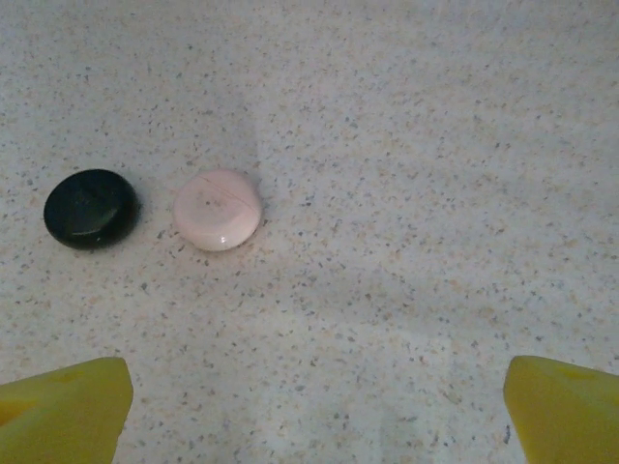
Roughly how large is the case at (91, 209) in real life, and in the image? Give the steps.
Physical span ~ 4.9 cm
Endpoints: (44, 209), (137, 209)
Span in pixels = 137 - 44 = 93 px
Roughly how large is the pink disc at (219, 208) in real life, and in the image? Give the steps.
Physical span ~ 4.6 cm
Endpoints: (178, 229), (255, 191)
Span in pixels = sqrt((255 - 178)**2 + (229 - 191)**2) = 86 px
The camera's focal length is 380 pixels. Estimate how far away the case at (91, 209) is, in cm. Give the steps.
Distance from the camera = focal length * physical span / span in pixels = 380 * 4.9 / 93 = 20.0 cm
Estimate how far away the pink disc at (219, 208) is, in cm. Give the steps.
Distance from the camera = focal length * physical span / span in pixels = 380 * 4.6 / 86 = 20.3 cm
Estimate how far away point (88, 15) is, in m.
0.317
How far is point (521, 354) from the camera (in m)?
0.184
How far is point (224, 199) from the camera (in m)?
0.204
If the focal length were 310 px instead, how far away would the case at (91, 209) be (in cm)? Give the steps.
Distance from the camera = focal length * physical span / span in pixels = 310 * 4.9 / 93 = 16.3 cm
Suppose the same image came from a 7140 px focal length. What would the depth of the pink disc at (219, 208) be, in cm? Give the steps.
Distance from the camera = focal length * physical span / span in pixels = 7140 * 4.6 / 86 = 381.9 cm
